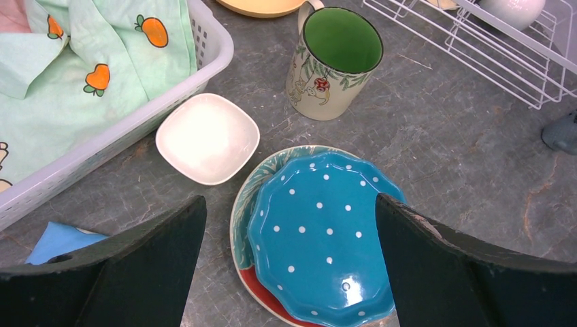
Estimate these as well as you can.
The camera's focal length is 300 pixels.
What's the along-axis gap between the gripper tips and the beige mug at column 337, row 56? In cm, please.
30.0 cm along the approach axis.
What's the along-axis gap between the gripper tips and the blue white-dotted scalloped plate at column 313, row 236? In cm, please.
7.1 cm along the approach axis.
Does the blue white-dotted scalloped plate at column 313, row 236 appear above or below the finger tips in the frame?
The blue white-dotted scalloped plate at column 313, row 236 appears below the finger tips in the frame.
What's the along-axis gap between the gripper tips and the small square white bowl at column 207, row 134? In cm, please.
17.7 cm along the approach axis.
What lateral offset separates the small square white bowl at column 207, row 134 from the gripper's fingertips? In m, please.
It comes to 0.102 m to the left.
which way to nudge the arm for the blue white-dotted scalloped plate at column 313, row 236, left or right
Right, I think.
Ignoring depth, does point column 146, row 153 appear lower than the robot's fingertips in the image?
No.
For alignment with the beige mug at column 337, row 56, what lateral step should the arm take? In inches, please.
Around 2.6 in to the right.
